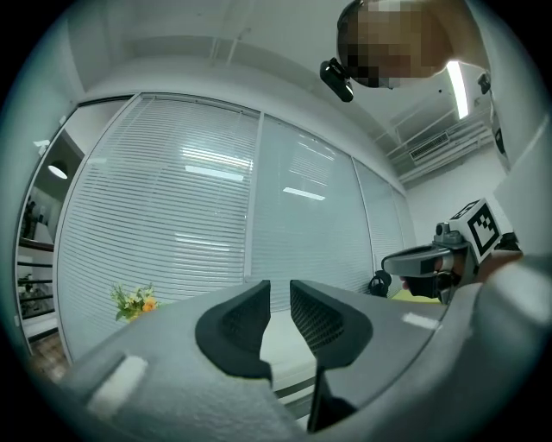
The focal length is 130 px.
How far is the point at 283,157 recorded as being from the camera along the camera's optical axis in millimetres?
840

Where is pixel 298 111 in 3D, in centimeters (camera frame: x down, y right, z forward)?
(-113.3, 22.8, 112.9)

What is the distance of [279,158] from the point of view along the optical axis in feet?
2.709

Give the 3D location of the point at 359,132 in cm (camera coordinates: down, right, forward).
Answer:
(-146.5, 137.8, 173.5)

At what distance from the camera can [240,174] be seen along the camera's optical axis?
26.94 inches

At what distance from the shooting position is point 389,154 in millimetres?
2039

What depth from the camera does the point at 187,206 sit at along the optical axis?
0.530 m

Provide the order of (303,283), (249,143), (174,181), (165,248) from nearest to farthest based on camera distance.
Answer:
(303,283) < (165,248) < (174,181) < (249,143)

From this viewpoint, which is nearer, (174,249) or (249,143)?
(174,249)

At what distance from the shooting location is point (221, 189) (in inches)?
24.37

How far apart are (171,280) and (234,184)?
1.765ft

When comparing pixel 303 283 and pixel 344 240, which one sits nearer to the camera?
pixel 303 283

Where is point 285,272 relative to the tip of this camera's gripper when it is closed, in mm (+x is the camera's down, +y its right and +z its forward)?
(218, 37, 529)

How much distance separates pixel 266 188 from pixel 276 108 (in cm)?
90.8

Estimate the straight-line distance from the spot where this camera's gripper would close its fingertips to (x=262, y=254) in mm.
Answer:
525

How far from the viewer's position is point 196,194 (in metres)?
0.560

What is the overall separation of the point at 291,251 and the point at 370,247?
82.3 cm

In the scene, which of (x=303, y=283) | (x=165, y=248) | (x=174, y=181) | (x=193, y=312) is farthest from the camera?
(x=174, y=181)

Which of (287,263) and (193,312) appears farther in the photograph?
(287,263)

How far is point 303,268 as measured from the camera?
2.239ft

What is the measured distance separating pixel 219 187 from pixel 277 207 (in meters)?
0.323

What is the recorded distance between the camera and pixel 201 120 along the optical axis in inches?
26.29

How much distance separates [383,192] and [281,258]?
1.732 metres

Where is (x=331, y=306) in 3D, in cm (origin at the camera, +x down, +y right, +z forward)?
(4.7, 2.9, 5.9)

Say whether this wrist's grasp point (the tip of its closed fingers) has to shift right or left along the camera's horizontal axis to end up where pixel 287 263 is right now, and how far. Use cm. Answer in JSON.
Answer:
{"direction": "right", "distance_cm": 4.6}

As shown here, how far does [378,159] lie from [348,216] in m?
1.727

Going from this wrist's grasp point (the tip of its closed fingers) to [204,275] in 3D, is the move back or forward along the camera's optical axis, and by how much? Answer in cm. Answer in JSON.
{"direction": "forward", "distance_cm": 37.7}
